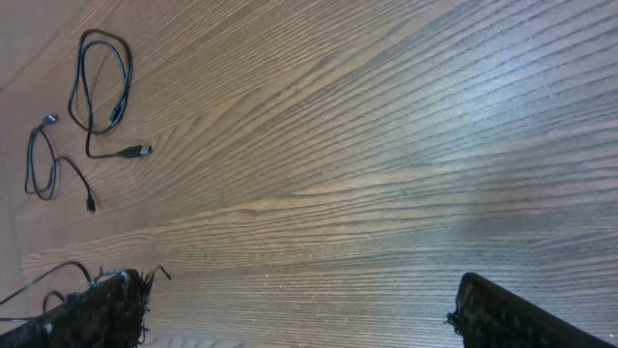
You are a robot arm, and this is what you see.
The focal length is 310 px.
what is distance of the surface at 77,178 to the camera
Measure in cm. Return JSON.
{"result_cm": 55.4}
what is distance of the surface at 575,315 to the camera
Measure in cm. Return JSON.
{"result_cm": 21.7}
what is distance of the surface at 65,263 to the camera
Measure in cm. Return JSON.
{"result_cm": 60.1}
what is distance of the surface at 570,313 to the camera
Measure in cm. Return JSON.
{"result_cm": 21.9}
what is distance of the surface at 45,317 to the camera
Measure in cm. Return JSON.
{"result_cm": 6.3}
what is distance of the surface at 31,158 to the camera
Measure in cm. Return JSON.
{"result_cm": 64.7}
